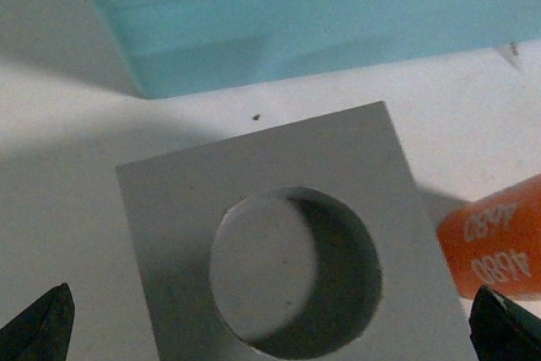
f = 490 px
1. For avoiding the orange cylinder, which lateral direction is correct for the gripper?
left
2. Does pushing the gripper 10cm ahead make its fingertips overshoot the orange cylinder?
Yes
